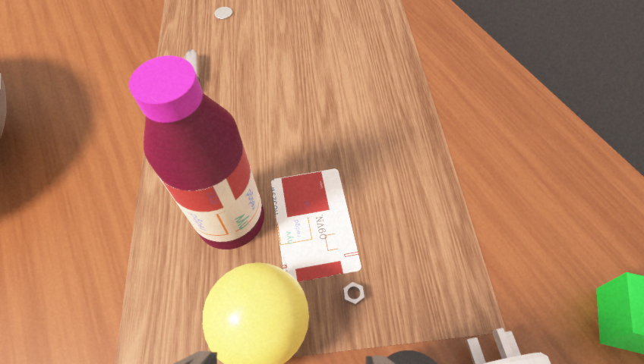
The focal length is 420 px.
The coin at 223,13 appears at a camera distance of 43.6 cm.
The card at 314,226 is at a depth of 31.1 cm.
The depth of the spot at 607,349 is 26.5 cm.
Of the nut at 356,288 and the spot at 539,165, the one nearer the lens is the nut at 356,288.
For the spot at 4,60 versus the ball at 255,315, the deeper object is the spot at 4,60.
Along the camera's viewing axis, the bottle at 197,153 is 21.2 cm out.
Checking the spot at 406,127 against the spot at 180,101, the one with less depth is the spot at 180,101.
In camera coordinates, the spot at 523,68 has a depth of 38.9 cm.
